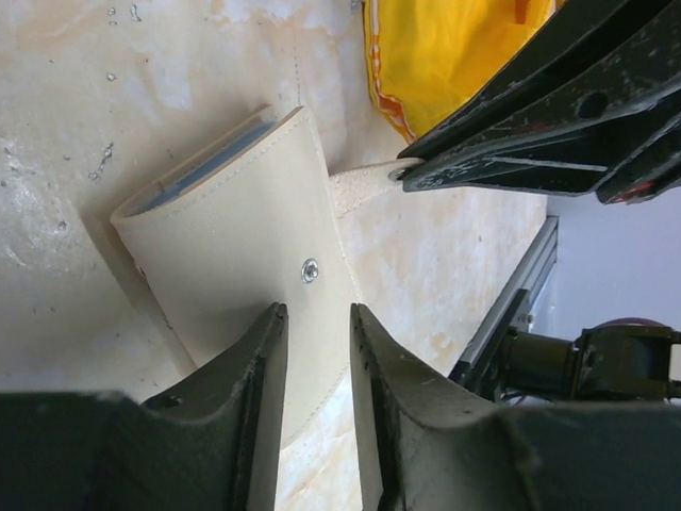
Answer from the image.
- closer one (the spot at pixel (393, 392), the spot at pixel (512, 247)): spot at pixel (393, 392)
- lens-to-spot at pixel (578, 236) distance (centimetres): 71.0
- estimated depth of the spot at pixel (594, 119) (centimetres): 14.7
